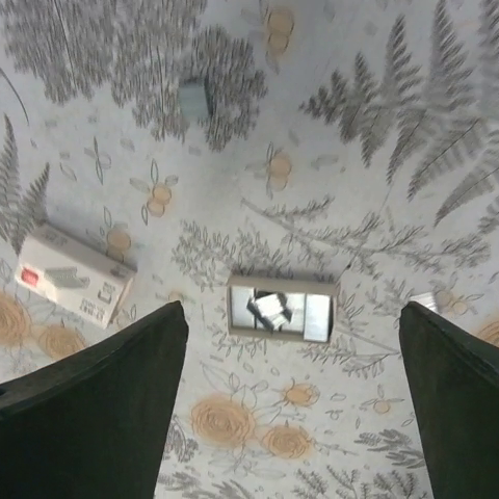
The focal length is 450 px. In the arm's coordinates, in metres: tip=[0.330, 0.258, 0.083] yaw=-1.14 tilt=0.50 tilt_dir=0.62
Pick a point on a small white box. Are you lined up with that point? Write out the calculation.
Small white box: pixel (74, 276)
Spot straight below the gripper: (310, 231)
Gap right in the image ≈ -0.119 m
Gap up in the image ≈ -0.021 m
Image right, in the arm's axes = (cos(yaw), sin(yaw)) = (cos(-1.14), sin(-1.14)) = (0.418, -0.909)
Image up, in the arm's axes = (-sin(yaw), cos(yaw)) = (0.909, 0.418)
Move = gap right × image right + gap up × image up = -0.119 × (0.418, -0.909) + (-0.021) × (0.909, 0.418) = (-0.069, 0.099) m
New position = tip + move = (0.330, 0.258) + (-0.069, 0.099) = (0.261, 0.357) m
Distance to move = √((-0.069)² + 0.099²) = 0.121 m
Lined up (within 0.02 m)? 0.121 ≥ 0.02, so no
